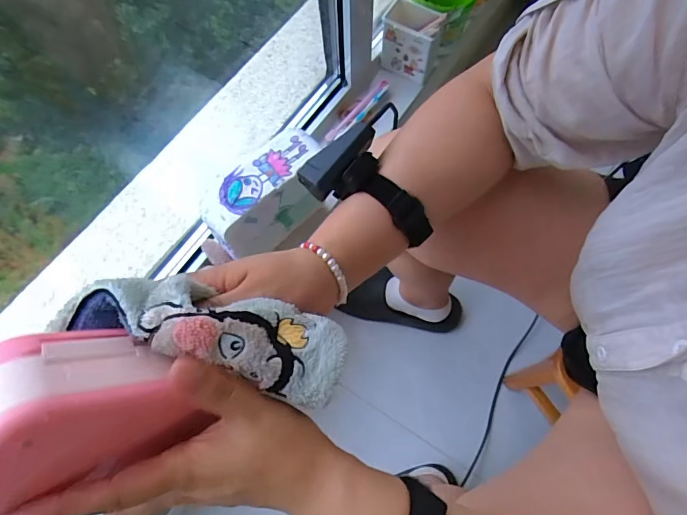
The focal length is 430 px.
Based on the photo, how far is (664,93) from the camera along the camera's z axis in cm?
24.3

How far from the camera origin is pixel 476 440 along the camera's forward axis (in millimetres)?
812

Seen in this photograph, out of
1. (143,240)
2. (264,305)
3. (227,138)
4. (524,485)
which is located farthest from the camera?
(227,138)

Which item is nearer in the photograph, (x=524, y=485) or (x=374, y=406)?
(x=524, y=485)

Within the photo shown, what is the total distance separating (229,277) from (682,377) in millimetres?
291

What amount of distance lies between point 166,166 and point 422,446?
2.405 feet

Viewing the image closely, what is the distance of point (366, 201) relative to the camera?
0.338 metres

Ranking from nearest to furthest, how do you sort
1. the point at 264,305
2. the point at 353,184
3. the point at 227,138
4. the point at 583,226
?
1. the point at 264,305
2. the point at 353,184
3. the point at 583,226
4. the point at 227,138

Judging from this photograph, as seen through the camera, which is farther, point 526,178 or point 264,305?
point 526,178

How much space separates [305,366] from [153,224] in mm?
642

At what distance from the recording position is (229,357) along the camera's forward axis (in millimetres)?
248

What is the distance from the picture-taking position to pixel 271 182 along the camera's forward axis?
597 millimetres

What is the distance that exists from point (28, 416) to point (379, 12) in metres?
1.071

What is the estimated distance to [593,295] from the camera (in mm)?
346

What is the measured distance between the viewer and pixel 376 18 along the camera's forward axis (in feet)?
3.382

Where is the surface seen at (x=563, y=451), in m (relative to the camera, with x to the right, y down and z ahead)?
(0.223, 0.196, 0.432)

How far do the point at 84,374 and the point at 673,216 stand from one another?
1.117ft

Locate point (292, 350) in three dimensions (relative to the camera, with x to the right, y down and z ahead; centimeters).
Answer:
(-2.9, 5.4, 25.7)

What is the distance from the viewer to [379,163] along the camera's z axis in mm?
357

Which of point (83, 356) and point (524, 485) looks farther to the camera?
point (524, 485)

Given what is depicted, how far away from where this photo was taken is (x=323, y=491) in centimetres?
26.0

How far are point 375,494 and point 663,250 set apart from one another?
0.777ft

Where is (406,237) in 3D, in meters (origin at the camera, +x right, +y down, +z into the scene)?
(0.052, -0.016, 0.353)
